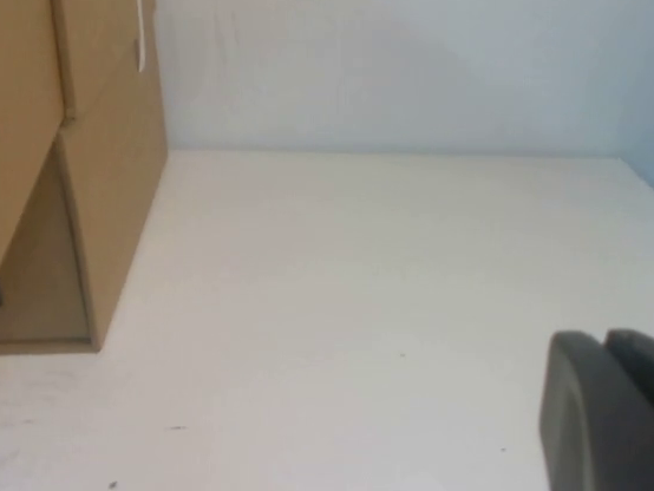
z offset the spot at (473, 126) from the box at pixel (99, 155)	302 millimeters
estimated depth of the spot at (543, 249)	563 millimeters
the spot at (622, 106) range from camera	735 millimeters
